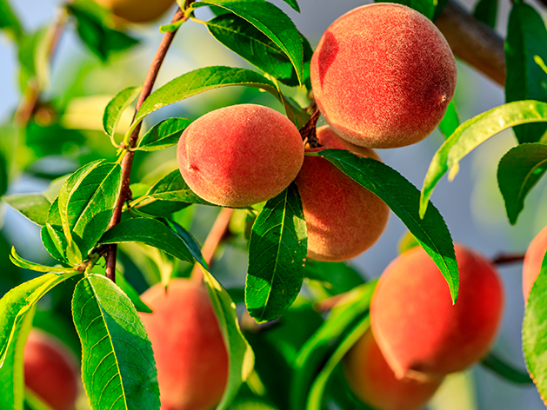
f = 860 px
Q: Planning a pinch grasp on the peach at (x=383, y=75): how wide is it?
A) 4.9 inches
B) 2.8 inches
C) 0.9 inches
D) 1.6 inches
A: B)
Q: For this image, determine the depth of the brown branch at (x=143, y=97).
A) 17.1 inches
B) 28.6 inches
A: A)
Q: how far between the brown branch at (x=143, y=97) and the peach at (x=383, y=75)
A) 4.9 inches
B) 2.7 inches
C) 1.5 inches
A: A)
